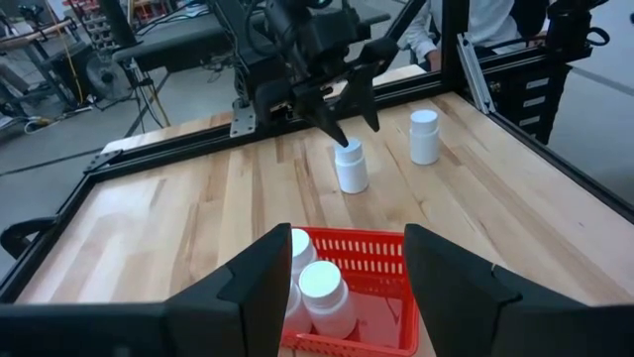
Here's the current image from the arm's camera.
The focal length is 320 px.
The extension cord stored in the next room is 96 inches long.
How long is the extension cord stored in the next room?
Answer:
The extension cord is 96 inches long.
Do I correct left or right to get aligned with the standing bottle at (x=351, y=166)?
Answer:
right
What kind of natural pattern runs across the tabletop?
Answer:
Woodgrain
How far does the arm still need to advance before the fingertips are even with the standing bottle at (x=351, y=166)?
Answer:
approximately 36.3 centimetres
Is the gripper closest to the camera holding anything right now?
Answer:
No, nothing between its fingers
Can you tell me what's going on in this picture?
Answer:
Black robot grippers are working over a wooden table with white bottles, some standing on the table and others inside a red basket.
